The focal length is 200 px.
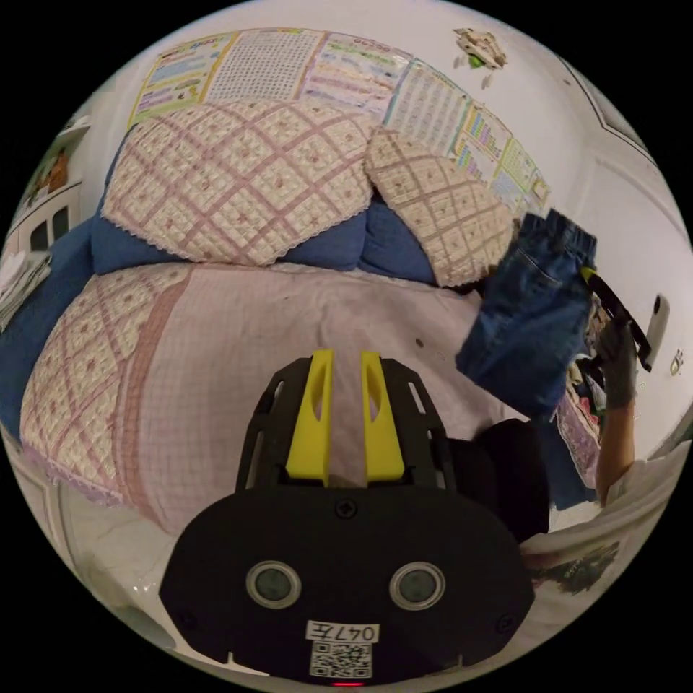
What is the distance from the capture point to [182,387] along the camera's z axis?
0.983 ft

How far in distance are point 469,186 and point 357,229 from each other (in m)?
0.692

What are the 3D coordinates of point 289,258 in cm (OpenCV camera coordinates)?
(-22.5, -35.1, 69.7)

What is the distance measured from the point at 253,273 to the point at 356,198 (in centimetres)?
48.1

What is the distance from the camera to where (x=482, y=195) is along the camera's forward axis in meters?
0.766

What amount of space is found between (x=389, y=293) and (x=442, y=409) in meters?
0.491

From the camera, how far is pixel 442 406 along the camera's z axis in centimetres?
45.6

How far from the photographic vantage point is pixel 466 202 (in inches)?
30.02

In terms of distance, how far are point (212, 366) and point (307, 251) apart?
533 mm

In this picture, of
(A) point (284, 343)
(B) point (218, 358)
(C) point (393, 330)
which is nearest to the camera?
(B) point (218, 358)

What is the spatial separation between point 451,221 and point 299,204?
713 mm

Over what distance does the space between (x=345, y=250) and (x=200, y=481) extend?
826 millimetres

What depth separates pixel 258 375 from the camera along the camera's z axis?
373 mm

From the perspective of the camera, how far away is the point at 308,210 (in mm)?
590

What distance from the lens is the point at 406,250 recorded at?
808 mm

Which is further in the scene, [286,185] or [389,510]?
[286,185]

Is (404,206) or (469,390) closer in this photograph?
(469,390)

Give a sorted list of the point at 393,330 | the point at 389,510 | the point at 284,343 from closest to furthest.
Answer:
the point at 389,510, the point at 284,343, the point at 393,330

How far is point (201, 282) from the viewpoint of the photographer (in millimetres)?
497

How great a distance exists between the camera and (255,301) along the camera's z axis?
1.674 ft

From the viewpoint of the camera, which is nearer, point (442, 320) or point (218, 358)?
point (218, 358)

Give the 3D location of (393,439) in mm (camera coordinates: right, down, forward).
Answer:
(17, 34, 72)

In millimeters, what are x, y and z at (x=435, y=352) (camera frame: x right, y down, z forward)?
(269, 2, 596)
